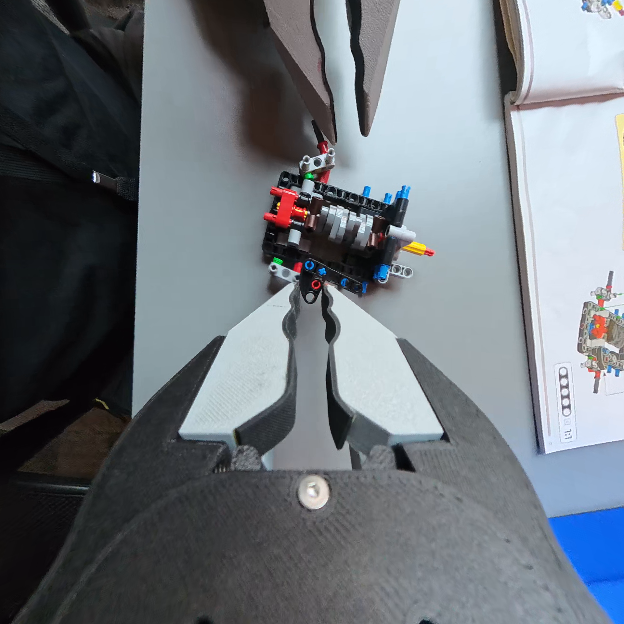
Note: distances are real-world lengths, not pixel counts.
Distance (the spot at column 175, row 59, the spot at column 367, row 291): 20.7cm
farther item, the spot at column 66, row 409 vs the spot at column 397, row 451: the spot at column 66, row 409
straight-line distance the spot at column 573, row 553 to the spot at column 467, row 139: 29.8cm
camera-to-spot at column 175, row 59 distance: 17.8cm
sensor-to-spot at column 4, row 463 distance: 27.1cm
dist the spot at column 66, row 409 to the spot at column 397, row 451: 53.1cm
